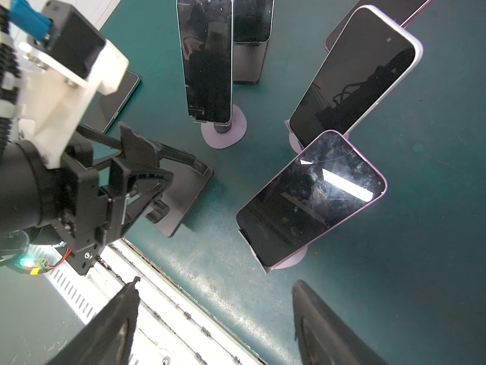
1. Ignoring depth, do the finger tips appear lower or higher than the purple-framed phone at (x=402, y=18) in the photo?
lower
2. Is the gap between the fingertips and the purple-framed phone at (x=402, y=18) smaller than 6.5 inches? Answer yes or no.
no
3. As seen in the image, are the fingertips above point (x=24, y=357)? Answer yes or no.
yes
